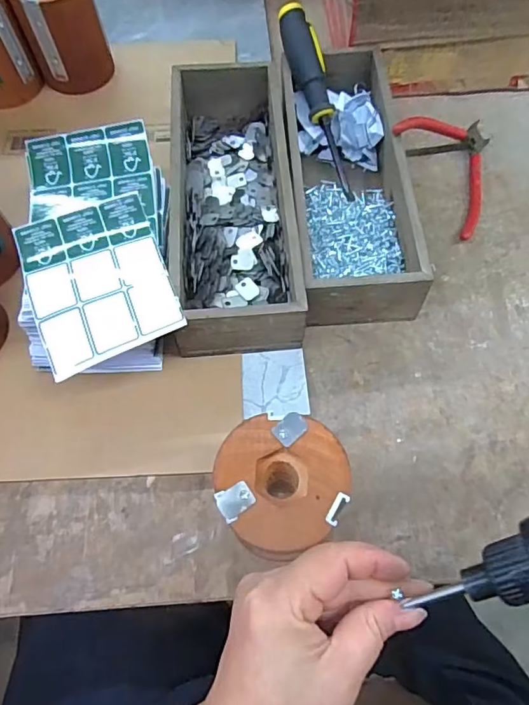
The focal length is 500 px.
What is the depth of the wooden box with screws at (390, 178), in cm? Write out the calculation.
Opposite edges: (341, 52), (372, 322)
Physical size ≈ 25.3 cm
Size in the image = √((372 - 341)² + (322 - 52)²) = 272 px
Depth = focal length × physical size / size in the image = 500 × 25.3 / 272 = 46.5 cm
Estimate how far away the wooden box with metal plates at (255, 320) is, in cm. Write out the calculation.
Opposite edges: (237, 64), (237, 353)
Physical size ≈ 26.1 cm
Size in the image = 353 - 64 = 289 px
Depth = focal length × physical size / size in the image = 500 × 26.1 / 289 = 45.2 cm
